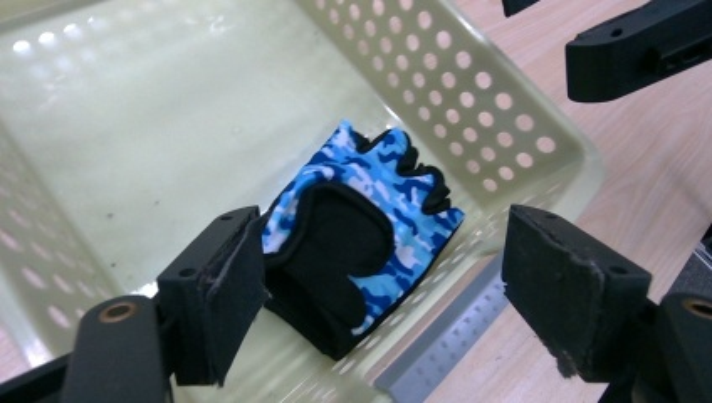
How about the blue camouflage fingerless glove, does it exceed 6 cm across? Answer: Yes.
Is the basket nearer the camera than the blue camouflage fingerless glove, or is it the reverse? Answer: The blue camouflage fingerless glove.
